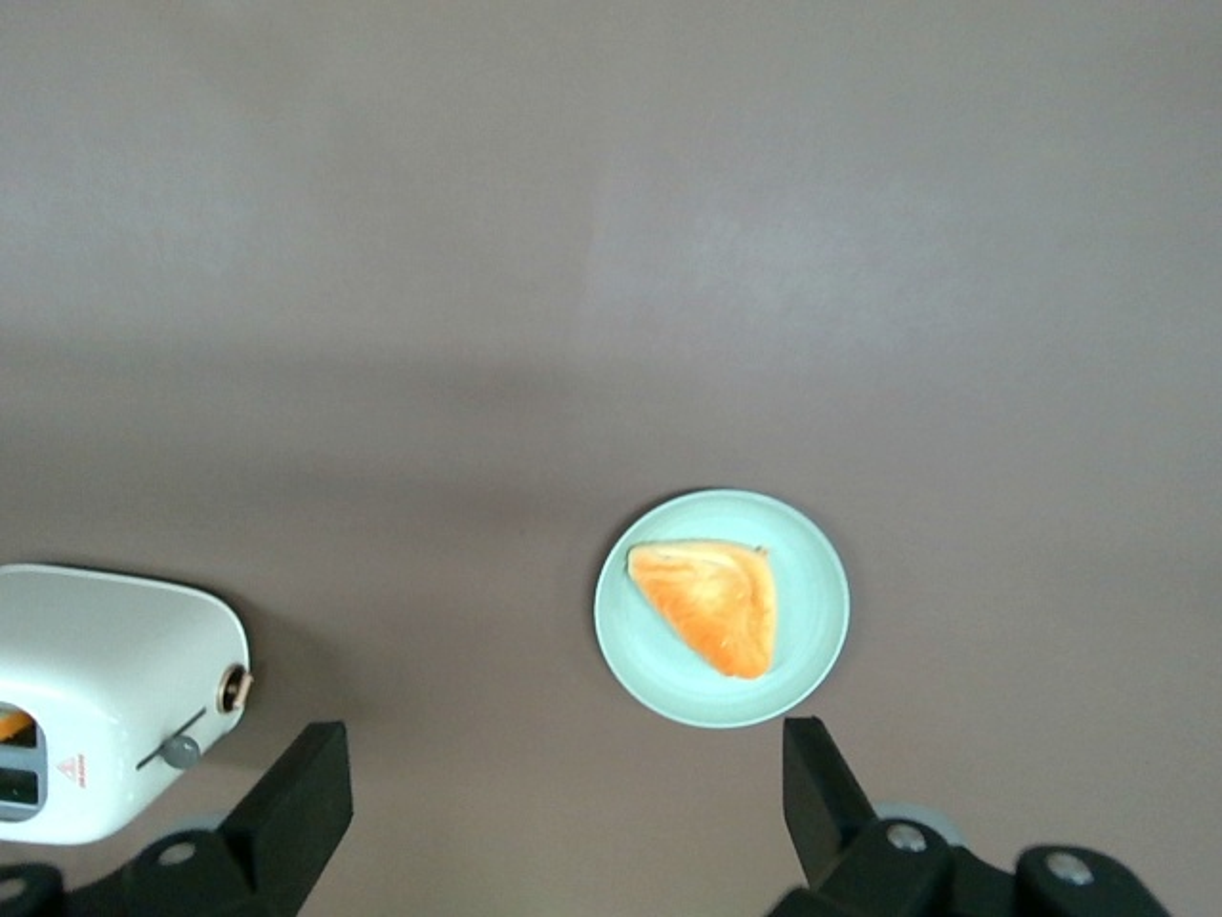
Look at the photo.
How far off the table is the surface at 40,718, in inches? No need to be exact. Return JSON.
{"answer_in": 6}
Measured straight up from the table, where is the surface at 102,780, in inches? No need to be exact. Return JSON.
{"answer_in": 6}
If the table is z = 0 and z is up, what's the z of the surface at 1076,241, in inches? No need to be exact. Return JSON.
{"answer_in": 0}
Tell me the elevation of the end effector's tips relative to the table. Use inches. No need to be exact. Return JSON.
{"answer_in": 17}
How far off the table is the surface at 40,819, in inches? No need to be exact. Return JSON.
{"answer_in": 6}
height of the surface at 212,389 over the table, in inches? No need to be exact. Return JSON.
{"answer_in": 0}
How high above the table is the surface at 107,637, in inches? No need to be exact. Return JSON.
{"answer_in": 4}
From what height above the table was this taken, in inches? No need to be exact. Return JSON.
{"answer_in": 22}
